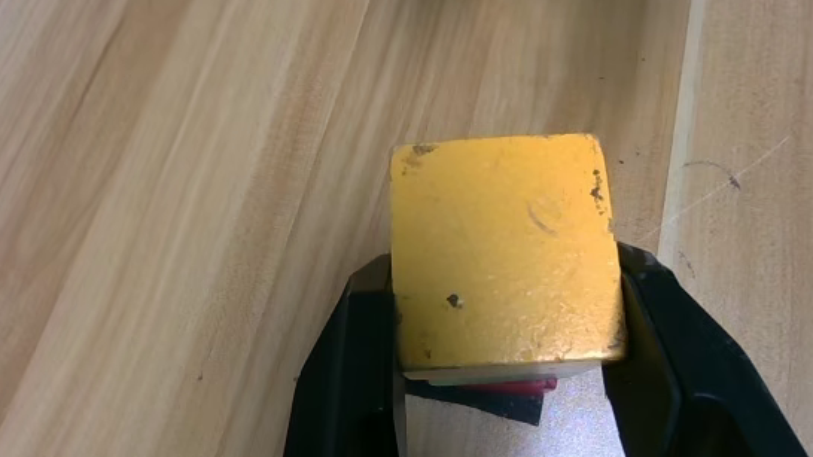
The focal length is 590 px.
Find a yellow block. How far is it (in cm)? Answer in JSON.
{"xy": [508, 250], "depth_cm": 10.5}
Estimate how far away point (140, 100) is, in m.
0.25
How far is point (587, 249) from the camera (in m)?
0.10
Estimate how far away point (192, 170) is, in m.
0.24
